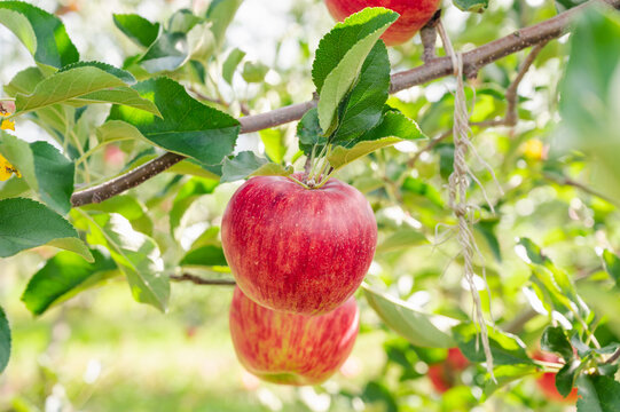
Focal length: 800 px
Work out how far the thin twig @ (493, 123) is from the camera's viewpoint. Answer in inches. Answer in a sentence.
The camera is 22.1 in from the thin twig @ (493, 123).
Work out how far the red apple @ (298, 243) is from the camera's viewpoint. Answer in inches. Answer in a sentence.
The camera is 15.0 in from the red apple @ (298, 243).
Work out how far the green leaf @ (181, 123) is from the camera's viewpoint. Answer in inches. Answer in a sentence.
The camera is 15.9 in from the green leaf @ (181, 123).
Work out how far the plastic tie on branch is from the camera's viewpoint. Answer in inches. Answer in a sentence.
The camera is 16.5 in from the plastic tie on branch.
Work out how far pixel (54, 294) is from the camera's viewpoint. Answer in inches. Answer in a sentence.
The camera is 19.7 in from pixel (54, 294).
Work out how far pixel (269, 148) is from the camera's viewpoint. Answer in inches. Answer in a sentence.
The camera is 20.3 in from pixel (269, 148).
How far off is pixel (202, 252) from whoever took this picture in inches? Tell me briefly.
Approximately 20.0 in.
